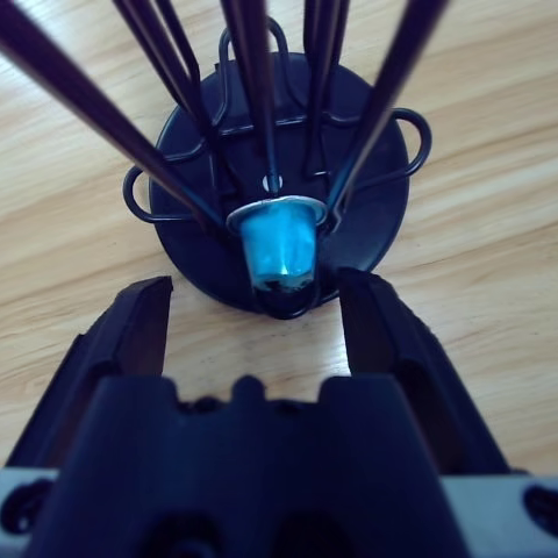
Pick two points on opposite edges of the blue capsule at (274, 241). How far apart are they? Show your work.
True size ≈ 3.0 cm
Opposite edges: (271, 291), (277, 198)
Apparent size = √((277 - 271)² + (291 - 198)²) = 93 px
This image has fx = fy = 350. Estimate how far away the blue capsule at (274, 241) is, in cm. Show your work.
Depth = focal length · true size / apparent size = 350 · 3.0 / 93 = 11.3 cm
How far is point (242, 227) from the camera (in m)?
0.12
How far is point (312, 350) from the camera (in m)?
0.15
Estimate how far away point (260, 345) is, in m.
0.16
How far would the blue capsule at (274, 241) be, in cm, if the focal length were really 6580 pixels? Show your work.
Depth = focal length · true size / apparent size = 6580 · 3.0 / 93 = 212.3 cm
